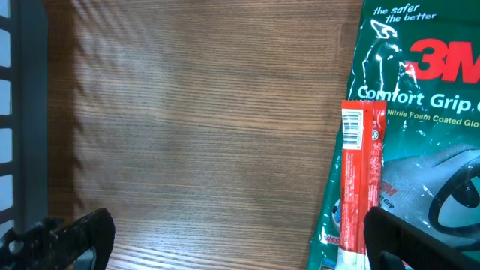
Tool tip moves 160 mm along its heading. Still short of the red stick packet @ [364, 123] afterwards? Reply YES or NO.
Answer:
NO
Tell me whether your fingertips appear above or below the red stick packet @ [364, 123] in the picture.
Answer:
below
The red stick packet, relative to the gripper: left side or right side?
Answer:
right
